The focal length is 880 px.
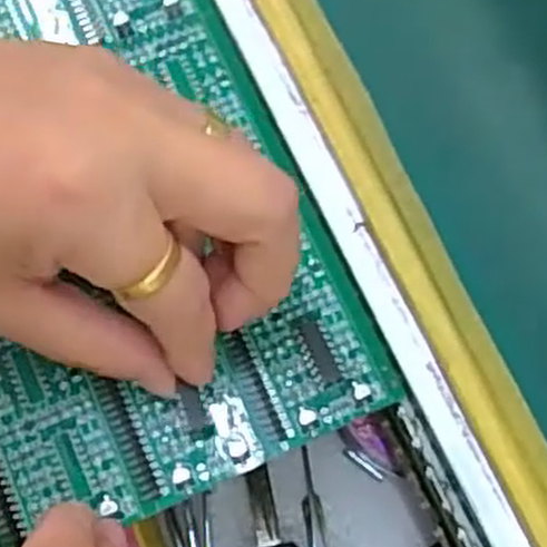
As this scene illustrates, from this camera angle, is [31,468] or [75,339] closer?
[75,339]

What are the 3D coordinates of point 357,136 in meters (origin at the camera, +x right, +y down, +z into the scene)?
(0.025, -0.041, 0.262)

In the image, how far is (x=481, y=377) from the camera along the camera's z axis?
0.779 ft

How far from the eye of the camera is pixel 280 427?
248 mm

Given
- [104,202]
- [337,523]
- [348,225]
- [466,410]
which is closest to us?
[104,202]

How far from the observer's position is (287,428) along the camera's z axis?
0.814 feet

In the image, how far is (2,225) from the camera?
0.186m

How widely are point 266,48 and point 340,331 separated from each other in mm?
93

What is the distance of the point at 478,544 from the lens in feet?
0.781

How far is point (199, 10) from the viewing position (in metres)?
0.291

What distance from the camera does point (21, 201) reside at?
0.182 meters

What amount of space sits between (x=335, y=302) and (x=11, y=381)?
3.79 inches

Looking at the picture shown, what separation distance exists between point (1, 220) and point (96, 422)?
83mm

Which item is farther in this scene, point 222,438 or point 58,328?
point 222,438

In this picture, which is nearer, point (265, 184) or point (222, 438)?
point (265, 184)

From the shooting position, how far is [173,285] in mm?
200

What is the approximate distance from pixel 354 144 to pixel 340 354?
63 millimetres

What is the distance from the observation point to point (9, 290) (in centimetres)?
20.2

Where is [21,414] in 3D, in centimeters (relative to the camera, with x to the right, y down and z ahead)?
(-7.1, 4.0, 25.0)

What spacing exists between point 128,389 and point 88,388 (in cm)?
1.2

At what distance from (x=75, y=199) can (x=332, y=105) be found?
0.356 ft

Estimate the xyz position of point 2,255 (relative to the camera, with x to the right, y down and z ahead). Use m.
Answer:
(-0.058, -0.004, 0.191)

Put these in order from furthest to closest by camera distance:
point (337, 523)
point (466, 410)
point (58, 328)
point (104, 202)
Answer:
1. point (337, 523)
2. point (466, 410)
3. point (58, 328)
4. point (104, 202)
